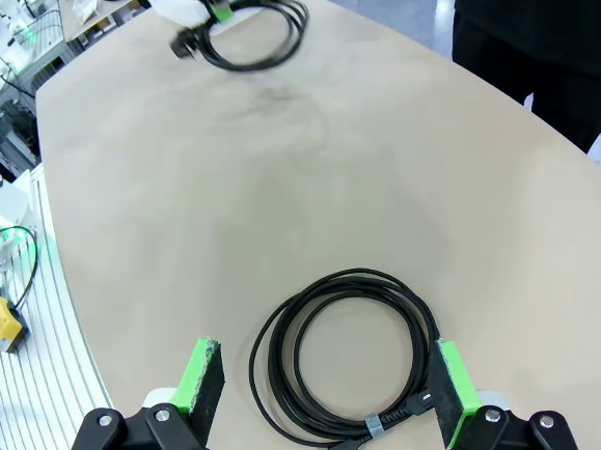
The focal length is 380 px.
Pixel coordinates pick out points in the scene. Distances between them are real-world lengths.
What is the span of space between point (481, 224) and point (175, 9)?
64.8 cm

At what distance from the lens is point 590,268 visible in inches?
11.67

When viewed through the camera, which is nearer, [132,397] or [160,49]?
[132,397]

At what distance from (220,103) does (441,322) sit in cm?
41.2

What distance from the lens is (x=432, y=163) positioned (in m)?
0.394

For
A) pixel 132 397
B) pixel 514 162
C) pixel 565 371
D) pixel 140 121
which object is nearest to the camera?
pixel 565 371

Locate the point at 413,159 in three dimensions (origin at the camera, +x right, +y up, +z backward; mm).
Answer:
(125, 74, -401)

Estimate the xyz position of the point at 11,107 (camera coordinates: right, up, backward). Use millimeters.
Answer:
(-1812, 758, -1772)

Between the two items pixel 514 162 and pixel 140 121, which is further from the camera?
pixel 140 121

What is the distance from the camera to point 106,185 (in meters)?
0.486

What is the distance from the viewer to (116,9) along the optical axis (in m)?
1.382

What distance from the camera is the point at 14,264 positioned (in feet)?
2.170

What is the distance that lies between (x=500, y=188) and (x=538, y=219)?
0.053 metres

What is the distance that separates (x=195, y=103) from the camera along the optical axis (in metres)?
0.531

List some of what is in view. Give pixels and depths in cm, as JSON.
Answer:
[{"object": "table", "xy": [395, 192], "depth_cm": 38.4}]

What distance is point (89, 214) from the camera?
467 mm

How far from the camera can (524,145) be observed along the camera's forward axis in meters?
0.382

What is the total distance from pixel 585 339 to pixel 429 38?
205.9 cm
